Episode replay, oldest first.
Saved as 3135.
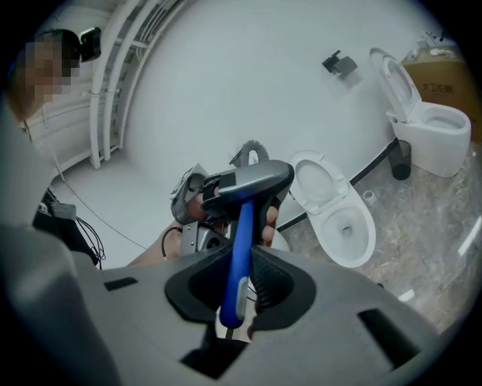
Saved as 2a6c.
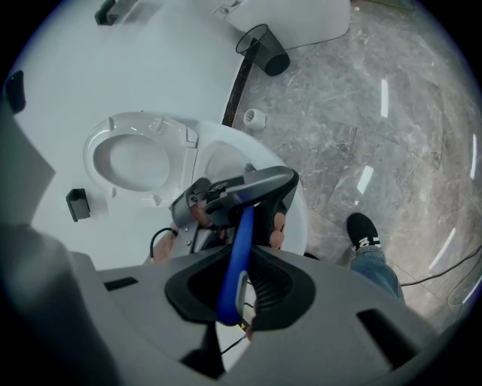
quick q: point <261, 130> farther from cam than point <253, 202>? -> Yep
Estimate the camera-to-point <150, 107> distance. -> Approx. 0.459 m
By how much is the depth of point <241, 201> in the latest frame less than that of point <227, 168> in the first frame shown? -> 0.977 m
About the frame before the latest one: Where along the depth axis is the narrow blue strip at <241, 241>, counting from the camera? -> Approx. 0.100 m
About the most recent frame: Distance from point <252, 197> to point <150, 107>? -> Approx. 0.793 m
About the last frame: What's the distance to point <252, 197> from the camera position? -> Approx. 0.118 m
